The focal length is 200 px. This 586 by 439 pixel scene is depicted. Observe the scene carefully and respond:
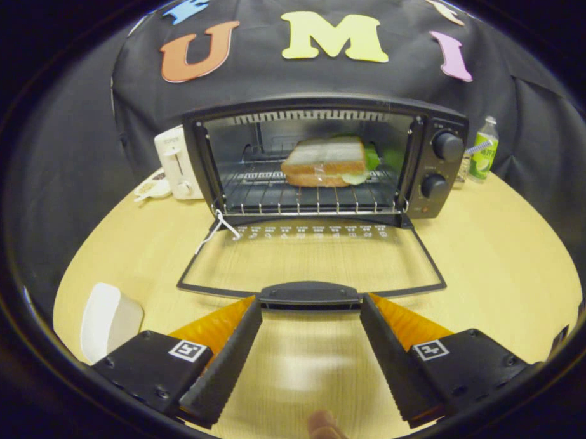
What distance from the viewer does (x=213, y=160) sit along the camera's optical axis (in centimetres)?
22.9

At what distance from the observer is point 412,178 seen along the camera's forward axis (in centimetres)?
20.6

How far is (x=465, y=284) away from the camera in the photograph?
0.539ft

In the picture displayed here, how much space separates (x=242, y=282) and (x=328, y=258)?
0.345 feet

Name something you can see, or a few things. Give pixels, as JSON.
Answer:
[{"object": "round pale wooden bench", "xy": [503, 255]}]

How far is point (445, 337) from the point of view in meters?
0.057

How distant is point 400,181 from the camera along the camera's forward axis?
0.219 meters

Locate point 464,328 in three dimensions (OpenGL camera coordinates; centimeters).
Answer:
(17.5, -13.3, -12.2)

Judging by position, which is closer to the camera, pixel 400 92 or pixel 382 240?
pixel 382 240

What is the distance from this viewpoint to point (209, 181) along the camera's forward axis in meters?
0.244

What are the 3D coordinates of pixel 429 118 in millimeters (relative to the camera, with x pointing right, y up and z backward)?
(132, 117, -144)

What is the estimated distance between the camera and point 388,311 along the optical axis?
0.348 feet

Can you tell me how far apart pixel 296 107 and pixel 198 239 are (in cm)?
23.5

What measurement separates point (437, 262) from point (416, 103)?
0.217 meters

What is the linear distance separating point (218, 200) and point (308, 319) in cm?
20.2

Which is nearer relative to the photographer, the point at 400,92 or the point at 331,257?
the point at 331,257

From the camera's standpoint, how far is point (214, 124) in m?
0.190

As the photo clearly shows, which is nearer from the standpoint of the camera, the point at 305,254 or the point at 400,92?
the point at 305,254
